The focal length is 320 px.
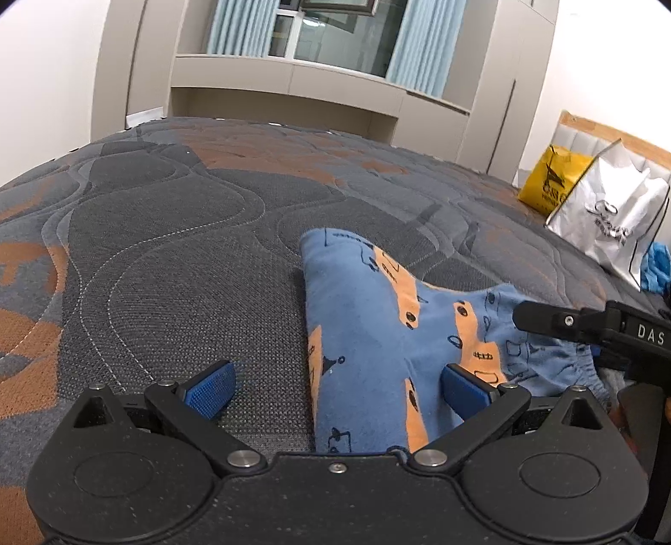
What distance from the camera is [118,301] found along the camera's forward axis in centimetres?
17.4

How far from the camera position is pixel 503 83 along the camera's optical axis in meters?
1.603

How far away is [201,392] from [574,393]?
0.412 ft

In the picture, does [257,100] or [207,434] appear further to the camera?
[257,100]

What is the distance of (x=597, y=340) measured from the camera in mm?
113

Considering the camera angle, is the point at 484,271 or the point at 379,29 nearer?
the point at 484,271

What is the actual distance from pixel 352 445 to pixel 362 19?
2764 millimetres

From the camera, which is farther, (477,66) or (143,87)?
(477,66)

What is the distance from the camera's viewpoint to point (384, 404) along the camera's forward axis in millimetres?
109

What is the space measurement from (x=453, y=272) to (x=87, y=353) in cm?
32.7

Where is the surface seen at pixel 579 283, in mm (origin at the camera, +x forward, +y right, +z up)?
(429, 420, -13)

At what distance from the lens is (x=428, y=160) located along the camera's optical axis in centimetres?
117.9

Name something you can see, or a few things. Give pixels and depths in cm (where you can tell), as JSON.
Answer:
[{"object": "white bag", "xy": [615, 214]}, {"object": "yellow bag", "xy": [551, 180], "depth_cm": 79.7}]

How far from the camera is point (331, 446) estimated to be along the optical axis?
0.106m

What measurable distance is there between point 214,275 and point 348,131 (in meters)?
1.960

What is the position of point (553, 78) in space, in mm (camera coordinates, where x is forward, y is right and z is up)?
(1495, 1485, 1371)

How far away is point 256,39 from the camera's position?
163.5cm

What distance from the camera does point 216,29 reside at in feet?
5.023
